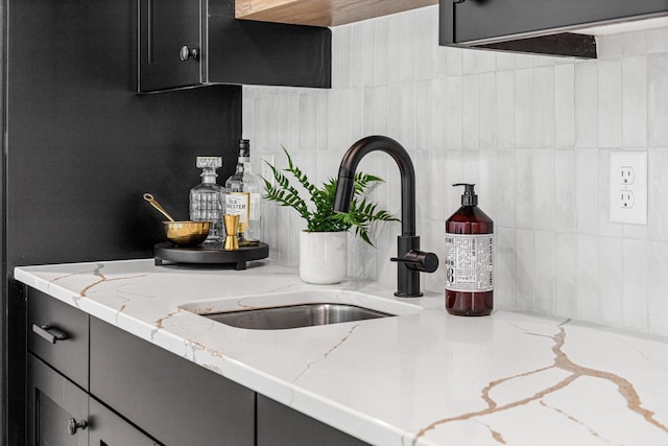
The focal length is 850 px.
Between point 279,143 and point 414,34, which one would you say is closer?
point 414,34

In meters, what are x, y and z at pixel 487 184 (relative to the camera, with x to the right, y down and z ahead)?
(0.32, -0.08, 1.79)

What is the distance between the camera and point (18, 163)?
2.39 m

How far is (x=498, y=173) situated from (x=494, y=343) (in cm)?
47

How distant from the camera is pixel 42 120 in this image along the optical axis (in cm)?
242

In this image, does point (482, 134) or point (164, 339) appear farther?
point (482, 134)

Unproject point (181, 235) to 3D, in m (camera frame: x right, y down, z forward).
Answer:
(-0.44, 0.04, 2.43)

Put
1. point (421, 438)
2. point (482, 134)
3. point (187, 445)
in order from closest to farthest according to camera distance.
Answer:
1. point (421, 438)
2. point (187, 445)
3. point (482, 134)

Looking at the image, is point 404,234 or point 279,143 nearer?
point 404,234

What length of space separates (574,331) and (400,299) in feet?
1.48

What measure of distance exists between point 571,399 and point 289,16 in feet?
4.34

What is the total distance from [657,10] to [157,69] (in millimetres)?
1660

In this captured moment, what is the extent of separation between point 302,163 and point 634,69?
1.15 meters

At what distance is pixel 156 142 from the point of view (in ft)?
8.57

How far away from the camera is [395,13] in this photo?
204 centimetres

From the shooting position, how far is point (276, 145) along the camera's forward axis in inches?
101

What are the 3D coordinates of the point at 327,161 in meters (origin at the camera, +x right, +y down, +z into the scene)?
(-0.02, -0.17, 2.33)

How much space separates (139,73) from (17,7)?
378 mm

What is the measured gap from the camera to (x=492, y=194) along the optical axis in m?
1.78

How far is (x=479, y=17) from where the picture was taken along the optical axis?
1.24 metres

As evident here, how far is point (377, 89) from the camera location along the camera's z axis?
2123 mm

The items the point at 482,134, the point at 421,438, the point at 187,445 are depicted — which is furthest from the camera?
the point at 482,134

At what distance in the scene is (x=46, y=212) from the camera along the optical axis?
244 centimetres
